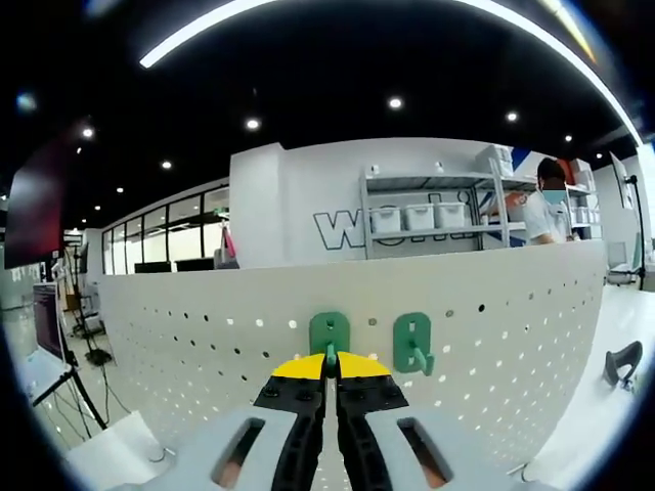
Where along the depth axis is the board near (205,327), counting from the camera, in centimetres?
15.1cm.
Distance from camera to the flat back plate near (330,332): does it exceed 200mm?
no
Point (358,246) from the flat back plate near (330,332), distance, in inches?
Approximately 96.3in.
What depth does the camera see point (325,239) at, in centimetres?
About 260.1cm from the camera.
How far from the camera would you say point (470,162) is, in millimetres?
It's 2355mm away.
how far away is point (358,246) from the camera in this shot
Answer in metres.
2.548m, roughly.
